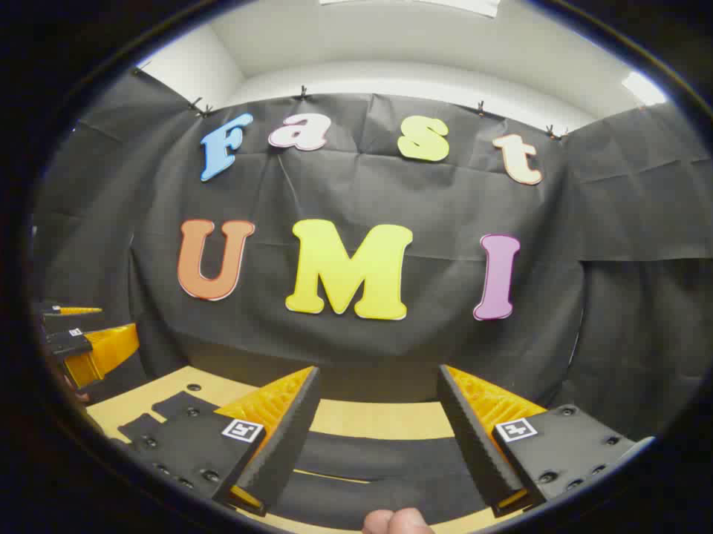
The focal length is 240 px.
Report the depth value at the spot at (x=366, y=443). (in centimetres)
Depth: 44.6 cm.
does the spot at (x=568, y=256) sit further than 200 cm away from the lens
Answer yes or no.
no
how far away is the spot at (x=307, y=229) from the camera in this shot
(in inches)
The depth is 27.9 in.
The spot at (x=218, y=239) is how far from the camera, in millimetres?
It's 703 mm away.
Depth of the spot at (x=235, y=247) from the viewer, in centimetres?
About 71.8 cm from the camera.
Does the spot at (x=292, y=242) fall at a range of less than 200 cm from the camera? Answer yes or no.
yes
